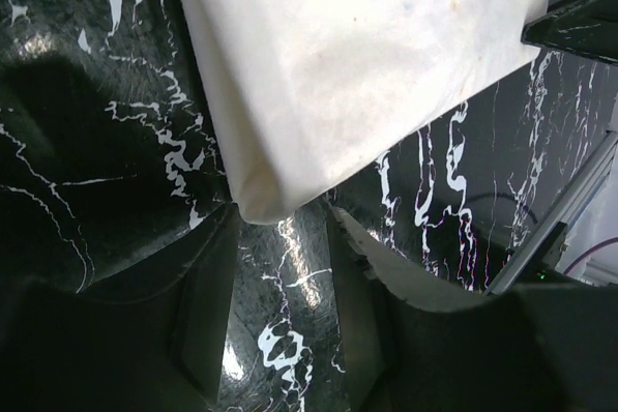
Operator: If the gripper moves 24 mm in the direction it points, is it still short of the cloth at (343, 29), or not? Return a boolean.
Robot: True
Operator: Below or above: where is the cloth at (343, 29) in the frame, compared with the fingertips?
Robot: Above.
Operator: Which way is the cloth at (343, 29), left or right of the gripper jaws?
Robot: Right.
